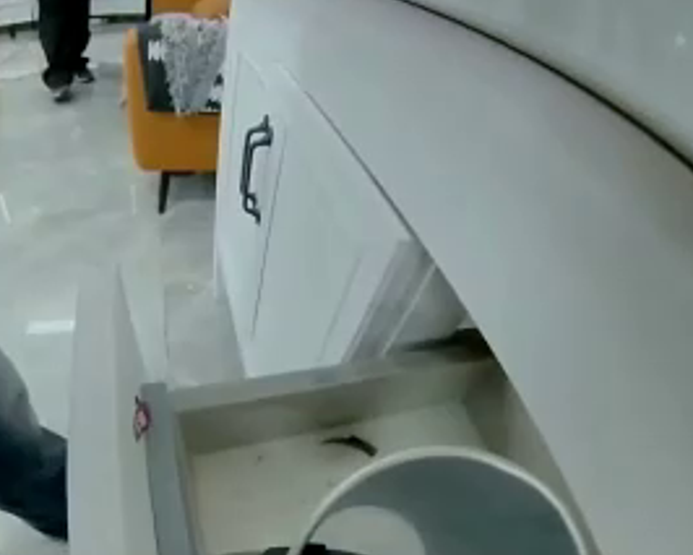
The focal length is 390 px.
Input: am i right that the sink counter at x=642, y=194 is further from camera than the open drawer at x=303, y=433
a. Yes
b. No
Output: b. No
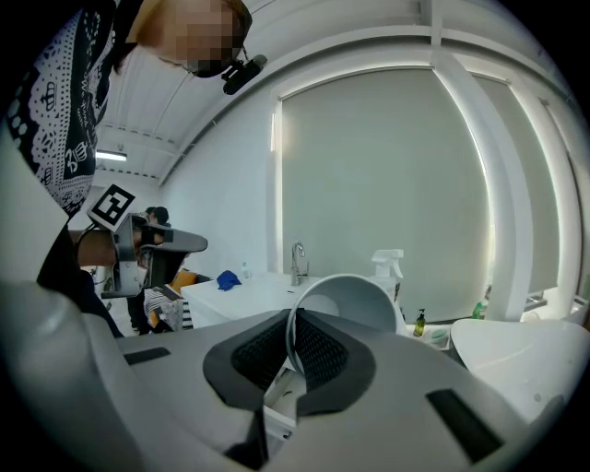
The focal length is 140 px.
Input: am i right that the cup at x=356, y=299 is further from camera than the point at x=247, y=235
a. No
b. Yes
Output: a. No
